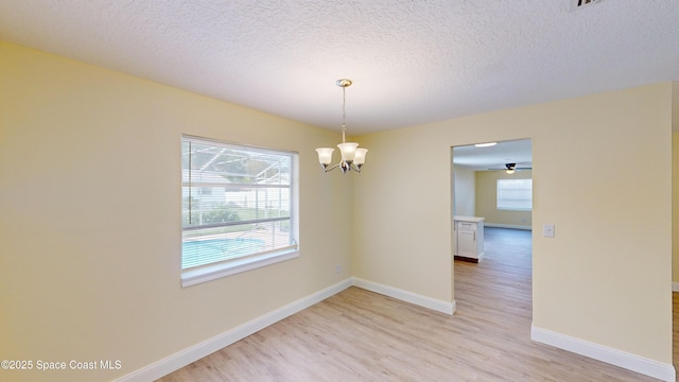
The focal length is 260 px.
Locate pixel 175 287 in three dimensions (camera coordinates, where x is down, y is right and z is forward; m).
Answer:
(0.86, -1.47, 2.30)

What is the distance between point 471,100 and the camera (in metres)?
2.59

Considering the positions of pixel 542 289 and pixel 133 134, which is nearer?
pixel 133 134

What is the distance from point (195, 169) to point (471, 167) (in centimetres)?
907

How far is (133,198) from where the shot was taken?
81.7 inches

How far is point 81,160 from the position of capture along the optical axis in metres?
1.84

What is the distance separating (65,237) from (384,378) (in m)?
2.63

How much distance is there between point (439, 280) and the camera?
3410 millimetres

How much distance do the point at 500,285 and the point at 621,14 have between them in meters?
3.97

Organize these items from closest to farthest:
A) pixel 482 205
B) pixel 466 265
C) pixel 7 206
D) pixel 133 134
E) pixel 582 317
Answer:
1. pixel 7 206
2. pixel 133 134
3. pixel 582 317
4. pixel 466 265
5. pixel 482 205

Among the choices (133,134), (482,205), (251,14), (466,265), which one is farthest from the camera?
(482,205)

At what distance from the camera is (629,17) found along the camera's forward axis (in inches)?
53.1

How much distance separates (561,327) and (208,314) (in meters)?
3.52

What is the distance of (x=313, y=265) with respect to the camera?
362 cm

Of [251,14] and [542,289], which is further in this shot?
[542,289]

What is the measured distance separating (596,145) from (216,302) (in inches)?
156

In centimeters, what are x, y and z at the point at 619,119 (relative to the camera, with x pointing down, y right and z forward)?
(-65, 253, 231)

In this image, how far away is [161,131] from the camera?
224 cm

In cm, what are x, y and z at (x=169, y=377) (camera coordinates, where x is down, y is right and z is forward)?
(158, -144, 217)

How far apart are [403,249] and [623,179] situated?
238 centimetres

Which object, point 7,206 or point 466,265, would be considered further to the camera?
point 466,265

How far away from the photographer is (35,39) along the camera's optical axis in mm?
1556

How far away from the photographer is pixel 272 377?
7.16ft
